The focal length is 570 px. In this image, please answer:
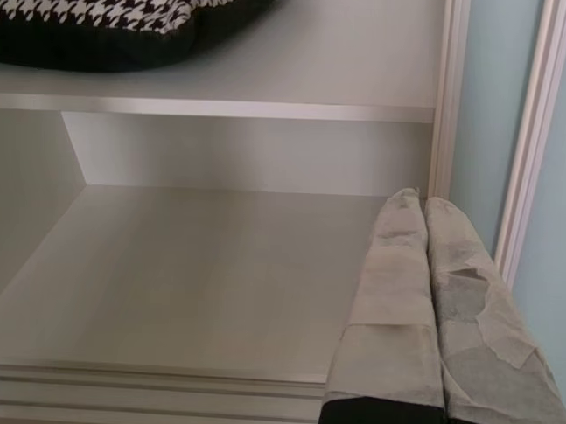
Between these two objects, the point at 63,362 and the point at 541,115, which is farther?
the point at 63,362

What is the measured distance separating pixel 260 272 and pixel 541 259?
0.555 metres

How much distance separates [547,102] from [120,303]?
0.762 m

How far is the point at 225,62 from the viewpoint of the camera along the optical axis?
0.631 m

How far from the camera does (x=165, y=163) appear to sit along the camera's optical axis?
1.176 m

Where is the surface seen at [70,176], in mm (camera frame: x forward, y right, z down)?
(1185, -411, -69)

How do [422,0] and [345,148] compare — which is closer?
[422,0]

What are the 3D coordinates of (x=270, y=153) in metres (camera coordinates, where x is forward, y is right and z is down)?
(1.109, -0.019, -0.113)

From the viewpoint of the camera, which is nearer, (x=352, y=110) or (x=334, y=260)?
(x=352, y=110)

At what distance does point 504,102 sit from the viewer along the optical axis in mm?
427

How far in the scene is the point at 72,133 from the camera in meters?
1.180

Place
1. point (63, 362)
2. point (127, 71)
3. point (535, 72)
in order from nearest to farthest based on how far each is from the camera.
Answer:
point (535, 72) → point (127, 71) → point (63, 362)

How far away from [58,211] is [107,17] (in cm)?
67.8

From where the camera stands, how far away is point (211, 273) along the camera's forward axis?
3.272ft

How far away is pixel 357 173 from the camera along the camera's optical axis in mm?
1093

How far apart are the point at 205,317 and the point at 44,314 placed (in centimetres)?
26.9

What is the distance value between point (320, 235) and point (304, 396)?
1.106 feet

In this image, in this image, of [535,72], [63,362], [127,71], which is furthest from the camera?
[63,362]

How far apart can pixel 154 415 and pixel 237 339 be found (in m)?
0.159

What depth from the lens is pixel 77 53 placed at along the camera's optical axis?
0.604 metres

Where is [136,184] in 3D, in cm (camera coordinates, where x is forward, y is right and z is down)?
(122.5, -29.5, -5.5)

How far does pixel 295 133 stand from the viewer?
106.9cm

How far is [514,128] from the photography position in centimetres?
43.8
